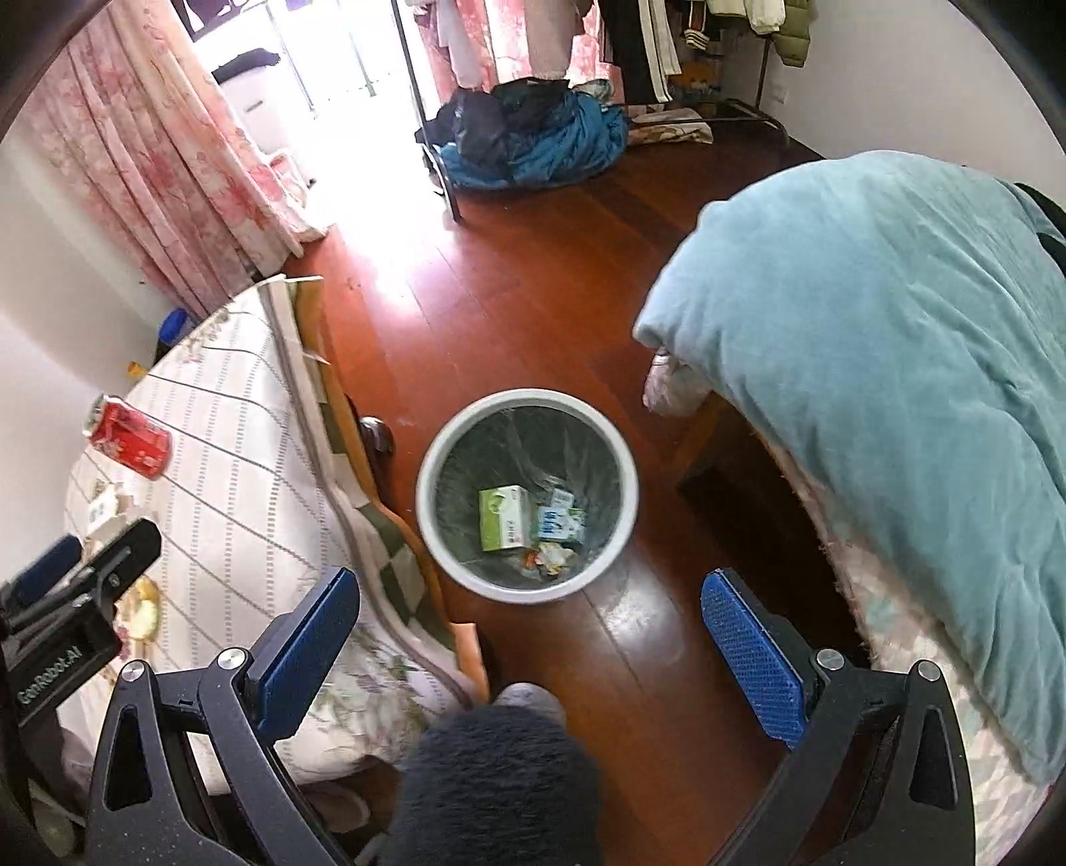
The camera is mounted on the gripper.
To photograph it on a seamless paper sweep, which of the green carton at 505,518 or the white bin at 527,593 would need the shorter sheet?
the green carton
If the ratio of the length of the green carton at 505,518 to the length of the white bin at 527,593 were reported as less than 1, would that be an error?
no
